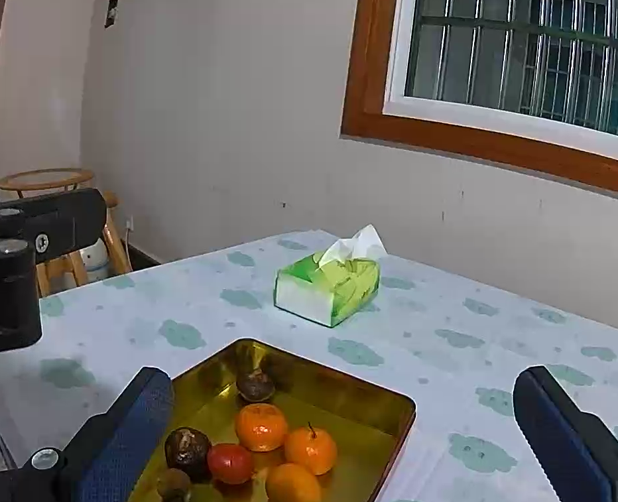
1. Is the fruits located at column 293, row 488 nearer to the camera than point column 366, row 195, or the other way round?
The fruits located at column 293, row 488
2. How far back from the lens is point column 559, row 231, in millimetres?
765 mm
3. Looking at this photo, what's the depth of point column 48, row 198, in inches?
3.9 in
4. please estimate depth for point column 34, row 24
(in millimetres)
1922 mm
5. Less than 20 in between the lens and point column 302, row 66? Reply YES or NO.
NO
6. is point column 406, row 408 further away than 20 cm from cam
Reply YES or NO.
YES
